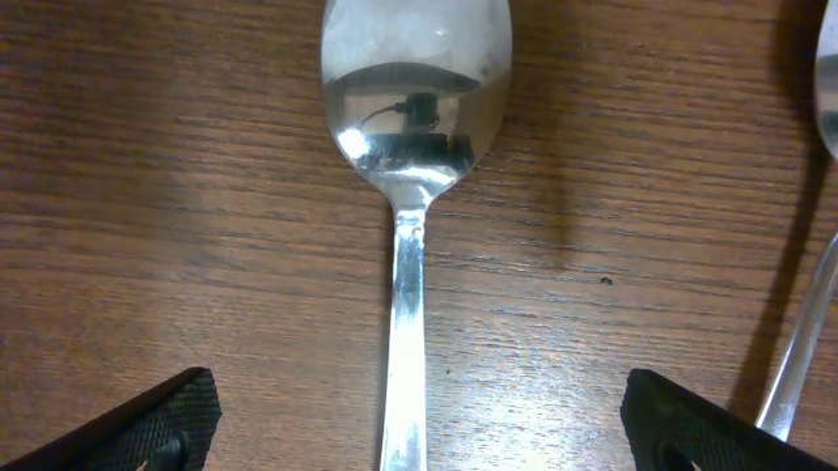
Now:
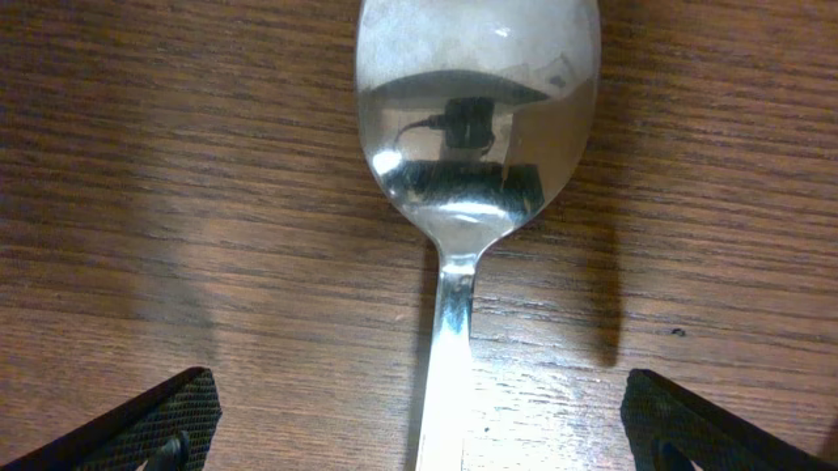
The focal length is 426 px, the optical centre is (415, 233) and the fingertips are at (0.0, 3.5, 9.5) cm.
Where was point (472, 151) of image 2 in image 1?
[422, 126]
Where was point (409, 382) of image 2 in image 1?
[379, 330]
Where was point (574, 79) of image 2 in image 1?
[496, 67]
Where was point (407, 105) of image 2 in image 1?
[364, 92]
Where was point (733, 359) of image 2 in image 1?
[655, 304]
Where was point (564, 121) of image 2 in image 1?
[489, 100]
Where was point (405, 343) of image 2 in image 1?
[374, 295]
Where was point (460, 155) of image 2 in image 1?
[412, 130]
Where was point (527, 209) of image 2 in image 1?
[463, 170]
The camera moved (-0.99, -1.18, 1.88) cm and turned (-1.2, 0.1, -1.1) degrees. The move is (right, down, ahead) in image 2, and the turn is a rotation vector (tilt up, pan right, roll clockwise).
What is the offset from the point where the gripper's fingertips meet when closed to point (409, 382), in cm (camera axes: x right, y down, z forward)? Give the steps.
Same point in image 1: (379, 330)
Lens distortion: small
With the camera's turn undone = (379, 330) rotated by (1.2, -0.1, 1.1) degrees = (377, 320)
Disparity in y = 320 - 382 = -62 px
Pixels from centre = 320 - 233 = 87 px
Depth = (focal length · move down - pixels from centre · move ahead) / disparity = (426 · (-1.18) - 87 · 1.88) / (-62) = (-502.68 - 163.56) / (-62) = -666.24 / (-62) = 10.7 cm
Right of the camera = (x - centre x) · depth / focal length = (409 - 415) · 10.7 / 426 = -0.2 cm
Down from the camera = (y - centre y) · depth / focal length = (382 - 233) · 10.7 / 426 = 3.7 cm
Offset = (right, down, depth) - fingertips = (-0.2, 3.7, 10.7) - (0.0, 3.5, 9.5) = (-0.2, 0.2, 1.2) cm
Would the fingertips close on that exact spot? maybe
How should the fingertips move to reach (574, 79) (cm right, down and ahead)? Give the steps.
Same point in image 1: (496, 67)
Lens distortion: small
With the camera's turn undone = (496, 67) rotated by (1.2, -0.1, 1.1) degrees = (499, 58)
Disparity in x = 499 - 574 = -75 px
Pixels from centre = 499 - 415 = 84 px
Depth = (focal length · move right - pixels from centre · move ahead) / disparity = (426 · (-0.99) - 84 · 1.88) / (-75) = (-421.74 - 157.92) / (-75) = -579.66 / (-75) = 7.7 cm
Right of the camera = (x - centre x) · depth / focal length = (574 - 415) · 7.7 / 426 = 2.9 cm
Down from the camera = (y - centre y) · depth / focal length = (79 - 233) · 7.7 / 426 = -2.8 cm
Offset = (right, down, depth) - fingertips = (2.9, -2.8, 7.7) - (0.0, 3.5, 9.5) = (2.9, -6.3, -1.8) cm
Would the fingertips close on that exact spot? no
